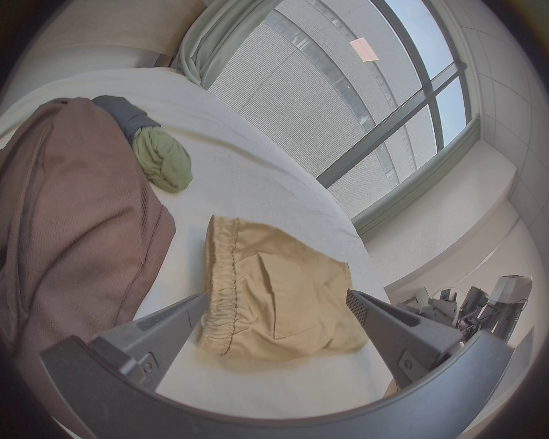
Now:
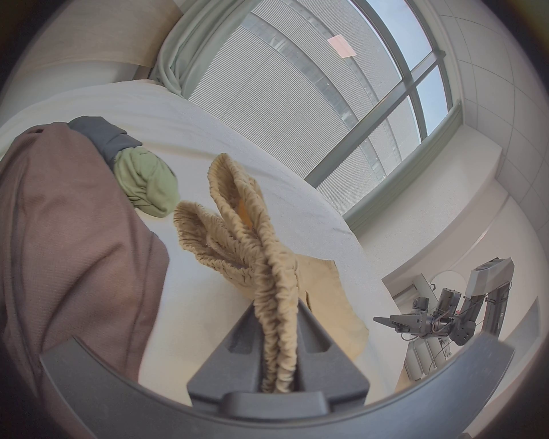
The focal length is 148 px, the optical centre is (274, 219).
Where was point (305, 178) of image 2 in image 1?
[317, 178]
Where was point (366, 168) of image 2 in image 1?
[379, 174]
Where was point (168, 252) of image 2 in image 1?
[175, 225]
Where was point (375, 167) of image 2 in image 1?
[389, 174]
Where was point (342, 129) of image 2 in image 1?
[358, 132]
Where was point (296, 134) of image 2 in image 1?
[312, 133]
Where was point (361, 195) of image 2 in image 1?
[372, 201]
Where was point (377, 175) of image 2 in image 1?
[391, 183]
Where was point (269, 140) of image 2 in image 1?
[284, 136]
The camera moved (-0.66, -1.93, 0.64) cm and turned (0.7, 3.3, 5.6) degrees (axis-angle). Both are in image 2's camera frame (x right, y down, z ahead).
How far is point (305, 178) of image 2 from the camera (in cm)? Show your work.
Same point in image 1: (317, 178)
Lens distortion: small
Without the rotation = (317, 178) rotated by (-0.7, -3.3, -5.6) degrees = (304, 177)
Parallax in x = 304 - 305 = -1 px, too small to triangulate
Depth: about 153.0 cm
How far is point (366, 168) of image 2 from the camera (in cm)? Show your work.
Same point in image 1: (379, 174)
Lens distortion: too large to triangulate
Depth: about 143.7 cm
